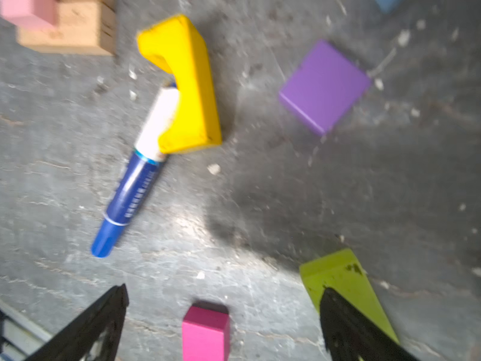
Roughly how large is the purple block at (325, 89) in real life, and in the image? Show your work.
True size: about 3.0 cm
Edge pixels: (299, 66), (348, 109)
Apparent size = sqrt((348 - 299)^2 + (109 - 66)^2) = 65 px
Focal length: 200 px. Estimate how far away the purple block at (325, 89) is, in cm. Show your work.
Depth = focal length * true size / apparent size = 200 * 3.0 / 65 = 9.2 cm
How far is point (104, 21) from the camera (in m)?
0.130
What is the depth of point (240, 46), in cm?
11.7
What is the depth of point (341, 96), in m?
0.092
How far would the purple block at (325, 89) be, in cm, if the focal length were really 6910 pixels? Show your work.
Depth = focal length * true size / apparent size = 6910 * 3.0 / 65 = 318.9 cm
